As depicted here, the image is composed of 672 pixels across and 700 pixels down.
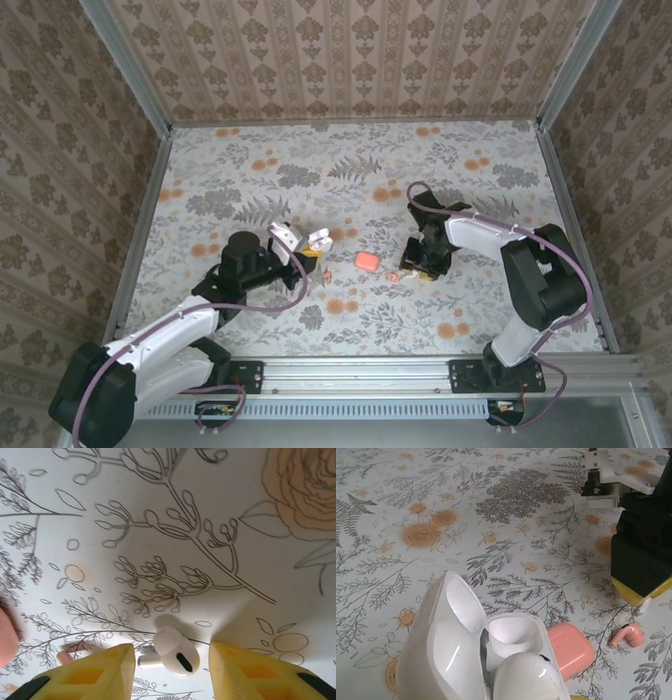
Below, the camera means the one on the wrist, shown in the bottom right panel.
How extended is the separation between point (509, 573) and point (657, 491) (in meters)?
0.16

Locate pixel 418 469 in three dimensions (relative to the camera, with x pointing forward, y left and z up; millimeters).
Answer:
(491, 123, 151)

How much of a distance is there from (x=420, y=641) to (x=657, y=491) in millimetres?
254

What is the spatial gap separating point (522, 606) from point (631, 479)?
0.482ft

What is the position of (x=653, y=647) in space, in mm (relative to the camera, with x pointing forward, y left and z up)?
(281, -134, -65)

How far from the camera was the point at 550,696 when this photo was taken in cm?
7.0

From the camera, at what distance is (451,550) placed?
1.186 ft

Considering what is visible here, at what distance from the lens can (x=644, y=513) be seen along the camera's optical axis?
0.25 meters

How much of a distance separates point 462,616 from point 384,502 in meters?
0.37

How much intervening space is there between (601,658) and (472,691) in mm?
226

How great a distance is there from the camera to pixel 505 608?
30.5 cm

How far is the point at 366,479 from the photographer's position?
461 millimetres

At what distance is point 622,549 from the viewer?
0.27m

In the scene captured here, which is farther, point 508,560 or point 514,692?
point 508,560

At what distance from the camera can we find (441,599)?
0.277 ft

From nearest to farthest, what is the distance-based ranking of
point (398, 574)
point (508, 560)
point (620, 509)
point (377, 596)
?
point (377, 596) < point (398, 574) < point (508, 560) < point (620, 509)

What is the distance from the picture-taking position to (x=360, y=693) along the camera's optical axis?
0.24 meters

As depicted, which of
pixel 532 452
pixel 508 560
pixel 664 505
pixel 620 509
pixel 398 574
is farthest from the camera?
pixel 532 452

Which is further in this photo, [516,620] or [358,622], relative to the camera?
[358,622]

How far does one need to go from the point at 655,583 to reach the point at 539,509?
0.21m

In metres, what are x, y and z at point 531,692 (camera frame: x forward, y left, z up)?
(0.069, -0.006, -0.026)

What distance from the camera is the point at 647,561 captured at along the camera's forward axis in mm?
258
